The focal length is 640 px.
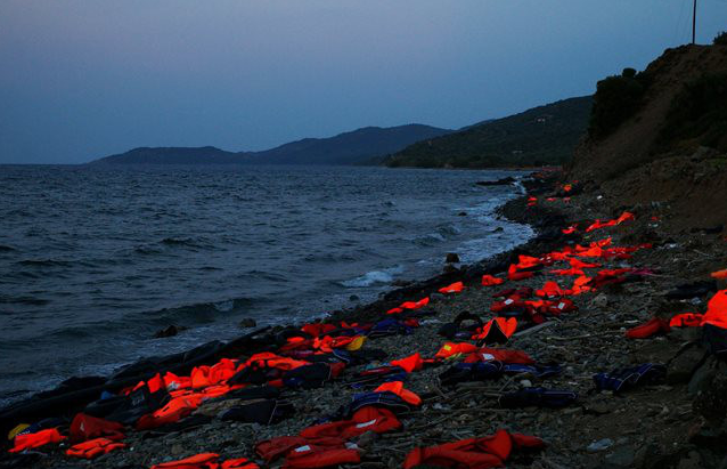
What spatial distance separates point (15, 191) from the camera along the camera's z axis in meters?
63.3

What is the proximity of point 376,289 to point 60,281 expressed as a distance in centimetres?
933

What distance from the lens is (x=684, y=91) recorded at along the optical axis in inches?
1412

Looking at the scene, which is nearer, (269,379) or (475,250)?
(269,379)

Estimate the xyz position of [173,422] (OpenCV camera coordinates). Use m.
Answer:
(-2.27, 2.25, 7.44)

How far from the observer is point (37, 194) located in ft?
191

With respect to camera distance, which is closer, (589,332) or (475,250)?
(589,332)

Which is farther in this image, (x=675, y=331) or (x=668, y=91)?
(x=668, y=91)

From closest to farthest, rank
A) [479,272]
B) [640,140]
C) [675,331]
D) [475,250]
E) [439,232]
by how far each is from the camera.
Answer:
[675,331] < [479,272] < [475,250] < [439,232] < [640,140]

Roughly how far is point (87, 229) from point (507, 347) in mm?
27232

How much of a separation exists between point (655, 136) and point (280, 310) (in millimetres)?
28192

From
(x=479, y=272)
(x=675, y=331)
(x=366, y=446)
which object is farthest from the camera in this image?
(x=479, y=272)

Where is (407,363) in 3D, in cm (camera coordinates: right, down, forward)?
(58, 173, 862)

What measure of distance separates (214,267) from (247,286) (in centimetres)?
344

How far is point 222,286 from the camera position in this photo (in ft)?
59.5

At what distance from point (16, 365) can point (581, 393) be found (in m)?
9.66

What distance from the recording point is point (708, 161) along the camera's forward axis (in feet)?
72.6

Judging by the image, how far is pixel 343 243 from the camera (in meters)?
27.3

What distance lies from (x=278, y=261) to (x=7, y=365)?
12.0 metres

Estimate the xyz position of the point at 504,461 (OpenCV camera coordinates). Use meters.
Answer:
(1.02, 1.66, 4.73)

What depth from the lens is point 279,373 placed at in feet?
29.7

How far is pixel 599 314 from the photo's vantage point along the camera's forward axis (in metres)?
9.82

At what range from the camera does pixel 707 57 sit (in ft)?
140
